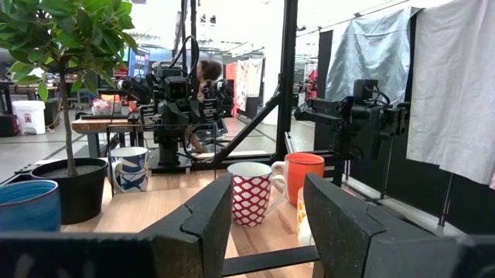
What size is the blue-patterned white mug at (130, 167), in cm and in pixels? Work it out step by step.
True size ≈ 10.0 cm
Endpoints: (129, 147), (132, 191)
Size in pixels = sqrt((132 - 129)^2 + (191 - 147)^2) = 44 px
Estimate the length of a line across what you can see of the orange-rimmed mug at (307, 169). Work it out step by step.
True size ≈ 10.1 cm
Endpoints: (285, 183), (323, 159)
Size in pixels = sqrt((323 - 285)^2 + (183 - 159)^2) = 45 px
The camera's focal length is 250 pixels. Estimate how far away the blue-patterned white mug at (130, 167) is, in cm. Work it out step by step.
Depth = focal length * true size / size in pixels = 250 * 10.0 / 44 = 56.8 cm
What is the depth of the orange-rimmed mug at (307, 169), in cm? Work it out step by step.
Depth = focal length * true size / size in pixels = 250 * 10.1 / 45 = 56.1 cm
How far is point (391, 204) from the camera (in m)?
2.411
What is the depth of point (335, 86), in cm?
283.4
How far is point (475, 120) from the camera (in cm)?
175.7
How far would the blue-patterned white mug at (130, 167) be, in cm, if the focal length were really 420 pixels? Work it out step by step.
Depth = focal length * true size / size in pixels = 420 * 10.0 / 44 = 95.5 cm
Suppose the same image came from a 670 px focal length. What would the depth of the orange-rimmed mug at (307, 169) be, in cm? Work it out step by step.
Depth = focal length * true size / size in pixels = 670 * 10.1 / 45 = 150.4 cm
